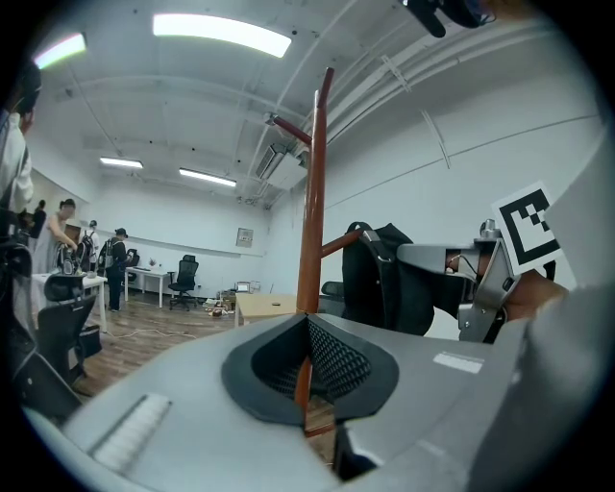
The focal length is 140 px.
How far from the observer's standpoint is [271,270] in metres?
3.819

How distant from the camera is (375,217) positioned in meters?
1.508

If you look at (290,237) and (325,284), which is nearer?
(325,284)

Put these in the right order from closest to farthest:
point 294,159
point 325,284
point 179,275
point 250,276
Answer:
point 325,284, point 294,159, point 179,275, point 250,276

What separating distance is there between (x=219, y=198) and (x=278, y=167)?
2.749 m

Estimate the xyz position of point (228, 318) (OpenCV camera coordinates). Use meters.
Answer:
(-1.776, 1.631, 2.754)

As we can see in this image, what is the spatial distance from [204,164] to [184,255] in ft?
7.950

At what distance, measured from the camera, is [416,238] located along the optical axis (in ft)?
3.653

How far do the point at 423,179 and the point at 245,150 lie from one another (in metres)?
3.288

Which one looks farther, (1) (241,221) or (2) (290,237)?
(1) (241,221)

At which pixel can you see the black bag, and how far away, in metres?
[385,280], 0.164 metres

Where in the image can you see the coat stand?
(313, 191)

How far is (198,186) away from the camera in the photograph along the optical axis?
358.6 cm

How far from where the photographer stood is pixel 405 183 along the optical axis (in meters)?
1.246

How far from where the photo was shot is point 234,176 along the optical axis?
3.386 metres

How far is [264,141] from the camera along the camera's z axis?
2.425m

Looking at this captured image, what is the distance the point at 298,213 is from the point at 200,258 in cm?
311.0

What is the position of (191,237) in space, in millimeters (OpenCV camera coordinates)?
(-3365, -199, 3503)

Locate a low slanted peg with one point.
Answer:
(332, 246)

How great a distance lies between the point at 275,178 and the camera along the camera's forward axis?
2794 mm
